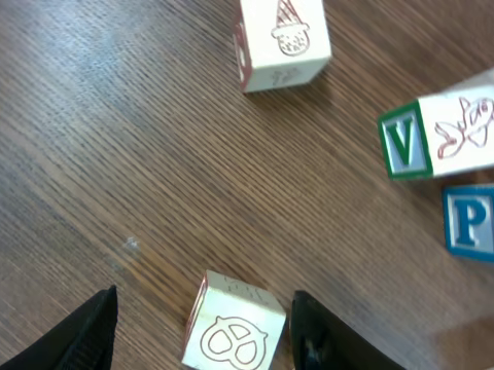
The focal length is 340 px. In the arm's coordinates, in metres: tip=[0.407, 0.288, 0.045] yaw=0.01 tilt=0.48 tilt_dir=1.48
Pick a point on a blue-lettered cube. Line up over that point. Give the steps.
Blue-lettered cube: pixel (489, 210)
Going straight down, the gripper lands at: (198, 276)
Offset right in the picture ≈ 0.109 m
Offset up in the picture ≈ 0.028 m
Picture right, in the arm's axes = (cos(yaw), sin(yaw)) = (cos(0.01), sin(0.01)) = (1.000, 0.010)
Picture up, in the arm's axes = (-sin(yaw), cos(yaw)) = (-0.010, 1.000)
Move = offset right × picture right + offset up × picture up = 0.109 × (1.000, 0.010) + 0.028 × (-0.010, 1.000) = (0.109, 0.029) m
Target = tip + move = (0.407, 0.288) + (0.109, 0.029) = (0.516, 0.317) m
Distance to move = √(0.109² + 0.029²) = 0.113 m
Lined up before moving (within 0.02 m)? 0.113 ≥ 0.02, so no
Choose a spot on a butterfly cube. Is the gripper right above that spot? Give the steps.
Butterfly cube: pixel (444, 134)
Going straight down, the gripper lands at: (198, 276)
Offset right in the picture ≈ 0.088 m
Offset up in the picture ≈ 0.055 m
Picture right, in the arm's axes = (cos(yaw), sin(yaw)) = (cos(0.01), sin(0.01)) = (1.000, 0.010)
Picture up, in the arm's axes = (-sin(yaw), cos(yaw)) = (-0.010, 1.000)
Move = offset right × picture right + offset up × picture up = 0.088 × (1.000, 0.010) + 0.055 × (-0.010, 1.000) = (0.087, 0.056) m
Target = tip + move = (0.407, 0.288) + (0.087, 0.056) = (0.494, 0.344) m
Distance to move = √(0.087² + 0.056²) = 0.103 m
Lined up (within 0.02 m)? 0.103 ≥ 0.02, so no
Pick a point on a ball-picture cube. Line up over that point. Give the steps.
Ball-picture cube: pixel (281, 30)
Going straight down, the gripper lands at: (198, 276)
Offset right in the picture ≈ 0.028 m
Offset up in the picture ≈ 0.093 m
Picture right, in the arm's axes = (cos(yaw), sin(yaw)) = (cos(0.01), sin(0.01)) = (1.000, 0.010)
Picture up, in the arm's axes = (-sin(yaw), cos(yaw)) = (-0.010, 1.000)
Move = offset right × picture right + offset up × picture up = 0.028 × (1.000, 0.010) + 0.093 × (-0.010, 1.000) = (0.027, 0.093) m
Target = tip + move = (0.407, 0.288) + (0.027, 0.093) = (0.434, 0.381) m
Distance to move = √(0.027² + 0.093²) = 0.097 m
Lined up before moving (within 0.02 m)? 0.097 ≥ 0.02, so no
